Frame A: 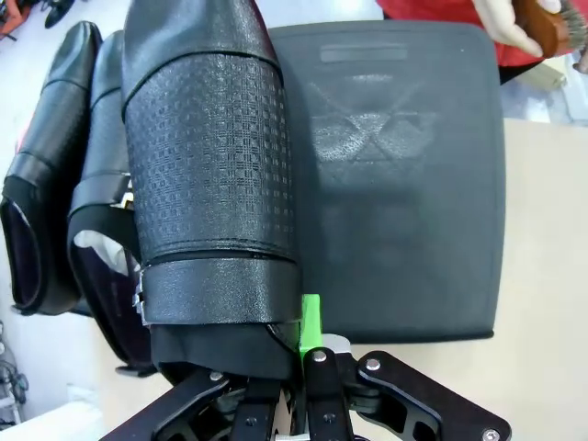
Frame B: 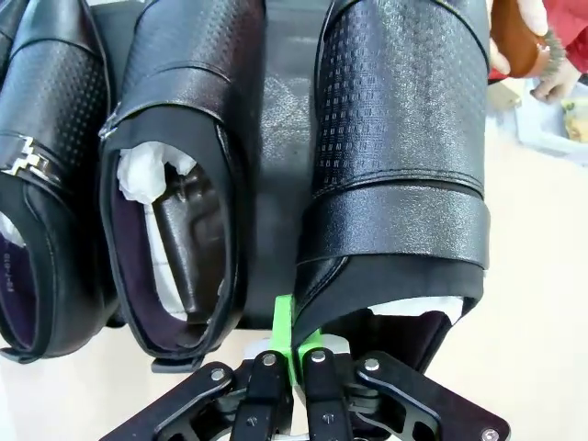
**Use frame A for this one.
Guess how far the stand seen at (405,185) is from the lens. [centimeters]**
23.5

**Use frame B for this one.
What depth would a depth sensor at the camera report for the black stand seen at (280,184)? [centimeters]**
21.7

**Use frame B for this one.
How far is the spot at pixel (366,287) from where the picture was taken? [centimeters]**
10.1

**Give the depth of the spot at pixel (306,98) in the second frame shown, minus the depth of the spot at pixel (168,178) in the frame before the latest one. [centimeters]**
9.8

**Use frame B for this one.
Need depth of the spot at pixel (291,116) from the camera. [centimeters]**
20.8

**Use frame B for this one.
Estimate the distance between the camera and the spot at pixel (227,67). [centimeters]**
13.3

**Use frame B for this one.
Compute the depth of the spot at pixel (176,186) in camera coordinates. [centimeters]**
16.6

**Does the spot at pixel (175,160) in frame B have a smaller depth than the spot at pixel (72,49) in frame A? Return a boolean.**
True

